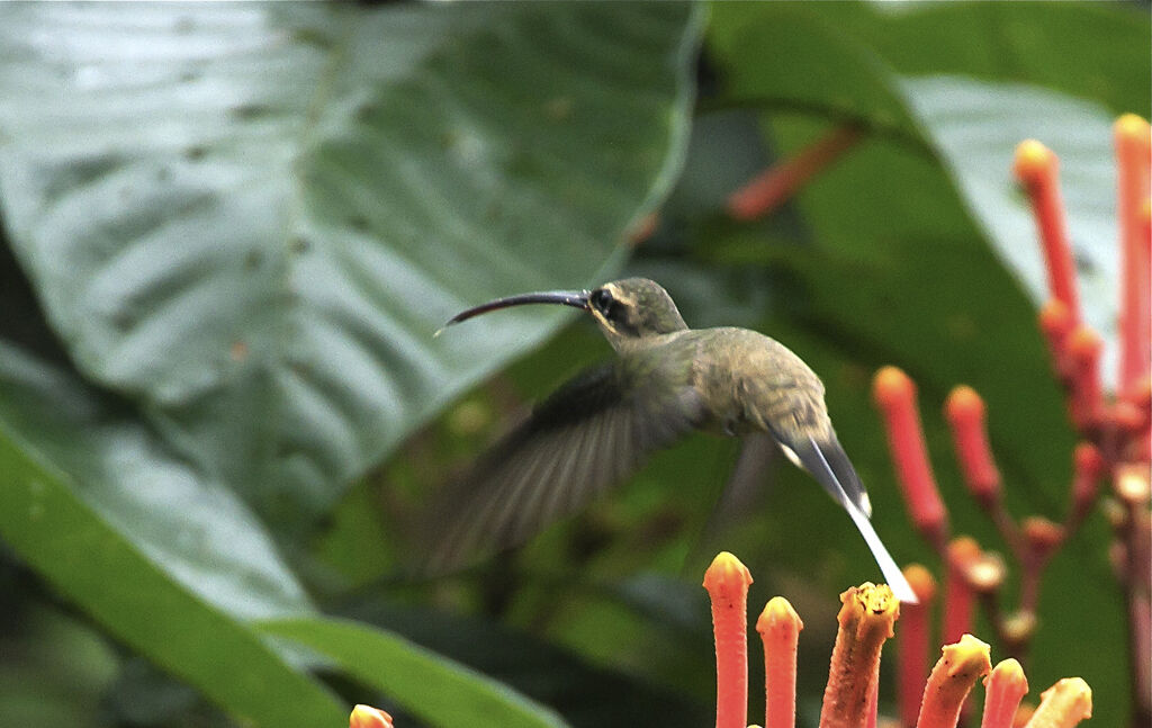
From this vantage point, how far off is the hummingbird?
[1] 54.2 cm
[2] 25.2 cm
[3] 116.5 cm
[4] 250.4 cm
1

